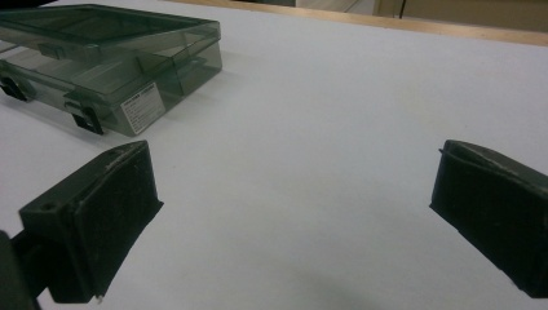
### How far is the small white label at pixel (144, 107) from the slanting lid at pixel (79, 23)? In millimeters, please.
188 mm

